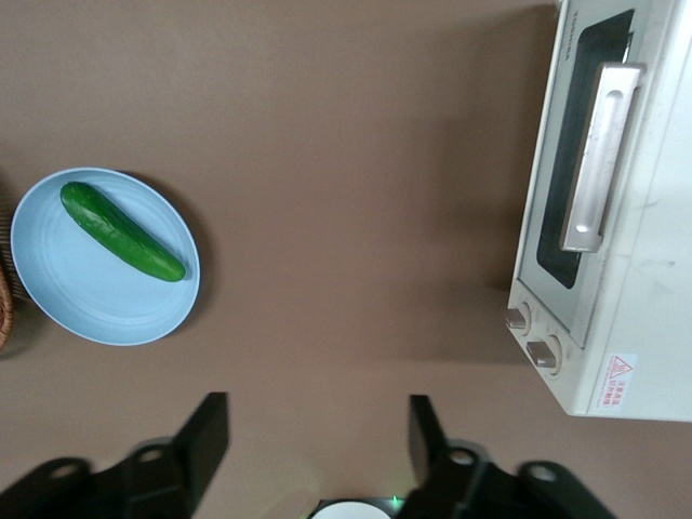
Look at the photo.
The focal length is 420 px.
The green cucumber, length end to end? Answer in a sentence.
I'd say 160 mm.
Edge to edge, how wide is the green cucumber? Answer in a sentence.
I'd estimate 42 mm.
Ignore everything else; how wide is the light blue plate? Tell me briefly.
Approximately 228 mm.
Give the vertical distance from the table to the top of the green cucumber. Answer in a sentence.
Its top is 45 mm up.
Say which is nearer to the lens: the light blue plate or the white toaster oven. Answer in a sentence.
The white toaster oven is closer.
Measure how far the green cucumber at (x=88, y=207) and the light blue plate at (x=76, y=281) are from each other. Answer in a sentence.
I'd say 122 mm.
